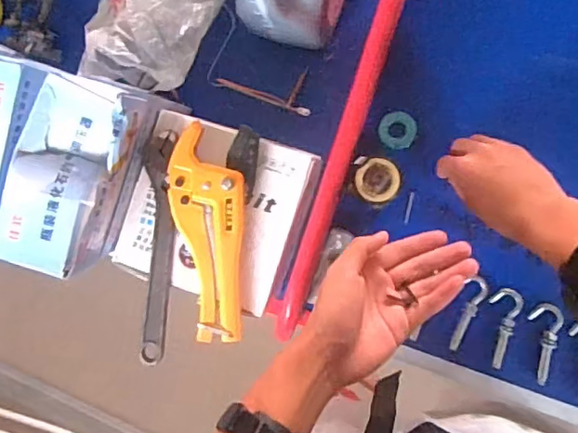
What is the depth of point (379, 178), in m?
0.619
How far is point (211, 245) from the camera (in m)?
0.533
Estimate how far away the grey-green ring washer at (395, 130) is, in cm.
66.0
